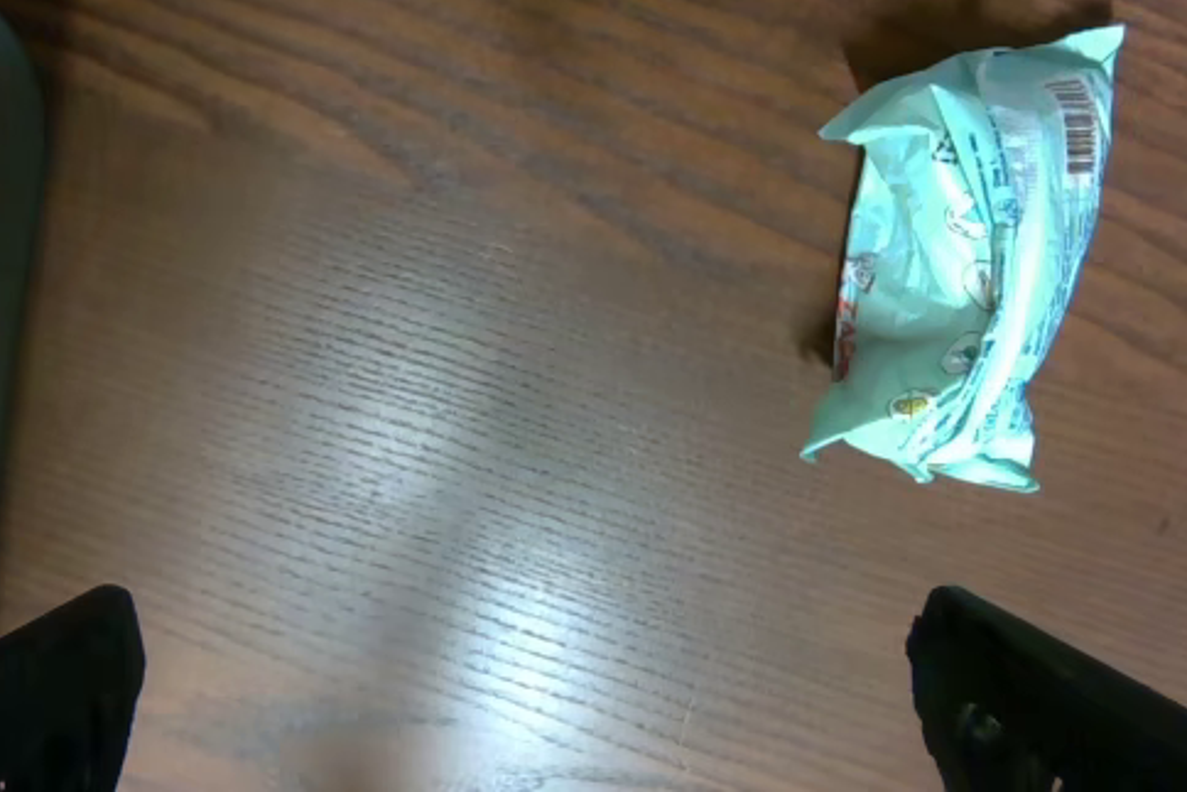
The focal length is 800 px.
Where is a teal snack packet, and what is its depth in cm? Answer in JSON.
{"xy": [982, 131], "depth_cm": 18.2}
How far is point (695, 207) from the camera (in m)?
0.230
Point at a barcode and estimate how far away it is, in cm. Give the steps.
Pixel: (1068, 91)
Edge pixels: (1064, 78), (1089, 173)
Span in the image = sqrt((1089 - 1064)**2 + (173 - 78)**2) = 98 px
Actual span ~ 2.4 cm
Depth = focal length * actual span / span in the image = 800 * 2.4 / 98 = 19.6 cm
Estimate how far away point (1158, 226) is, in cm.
22.4
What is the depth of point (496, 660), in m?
0.281
